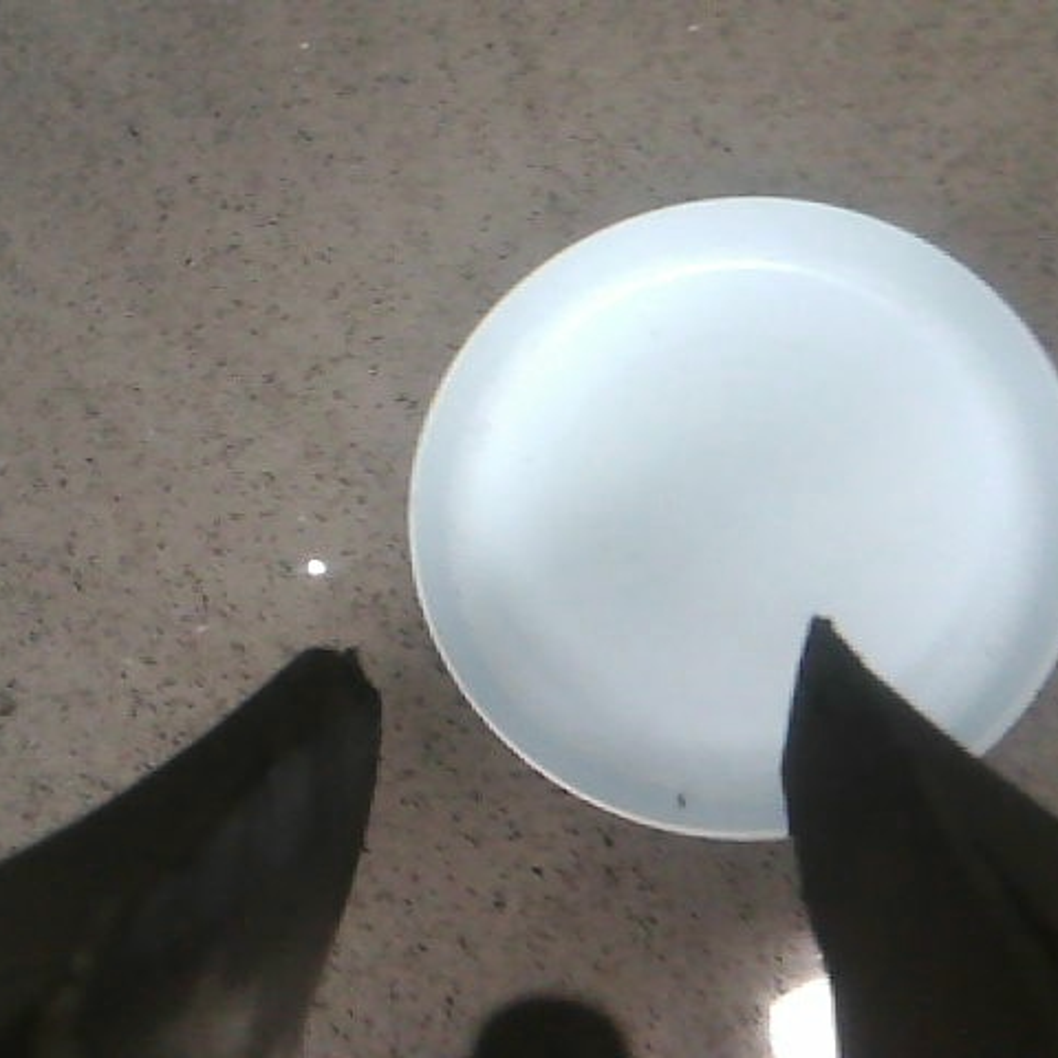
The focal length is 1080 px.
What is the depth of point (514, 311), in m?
0.323
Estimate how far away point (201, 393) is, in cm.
34.9
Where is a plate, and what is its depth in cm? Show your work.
Position in the image: (743, 417)
Edges: (437, 640), (1056, 378)
Size in pixels = √((1056 - 437)² + (640 - 378)²) = 672 px
Physical size ≈ 18.5 cm
Distance from the camera = focal length · physical size / size in pixels = 1080 · 18.5 / 672 = 29.7 cm
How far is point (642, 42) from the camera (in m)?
0.368
